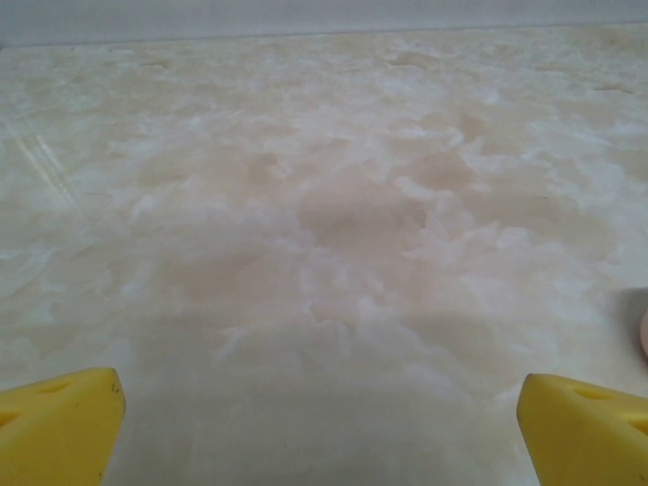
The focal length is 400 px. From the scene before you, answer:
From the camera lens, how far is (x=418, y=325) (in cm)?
17.8

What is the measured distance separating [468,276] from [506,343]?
0.120 ft

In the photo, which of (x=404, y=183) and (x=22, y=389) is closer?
(x=22, y=389)

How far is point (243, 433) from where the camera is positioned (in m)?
0.150

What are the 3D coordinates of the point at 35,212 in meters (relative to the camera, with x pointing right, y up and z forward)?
(-0.162, 0.020, 0.227)

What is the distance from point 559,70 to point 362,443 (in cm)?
33.3

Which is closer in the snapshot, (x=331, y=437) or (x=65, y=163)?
(x=331, y=437)

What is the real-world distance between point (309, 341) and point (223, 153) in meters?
0.144

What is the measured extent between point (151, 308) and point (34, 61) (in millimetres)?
301

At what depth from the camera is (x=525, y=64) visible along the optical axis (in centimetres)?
33.0

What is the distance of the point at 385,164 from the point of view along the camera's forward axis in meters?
0.249

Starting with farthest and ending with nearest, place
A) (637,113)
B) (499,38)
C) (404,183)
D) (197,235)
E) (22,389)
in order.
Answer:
(499,38) → (637,113) → (404,183) → (197,235) → (22,389)

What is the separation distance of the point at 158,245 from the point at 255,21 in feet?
0.954

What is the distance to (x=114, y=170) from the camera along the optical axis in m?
0.249

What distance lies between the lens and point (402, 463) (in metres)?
0.143

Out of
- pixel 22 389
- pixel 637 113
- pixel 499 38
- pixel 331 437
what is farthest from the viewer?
pixel 499 38

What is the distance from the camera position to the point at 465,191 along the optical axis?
232mm

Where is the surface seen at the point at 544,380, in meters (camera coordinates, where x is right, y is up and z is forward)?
(0.049, -0.029, 0.085)

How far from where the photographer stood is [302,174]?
0.798 feet

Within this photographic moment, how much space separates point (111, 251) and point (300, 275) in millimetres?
100

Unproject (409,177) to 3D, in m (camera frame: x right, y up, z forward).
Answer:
(0.056, 0.041, 0.241)

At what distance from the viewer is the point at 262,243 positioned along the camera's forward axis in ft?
0.687

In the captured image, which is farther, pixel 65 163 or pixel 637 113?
pixel 637 113
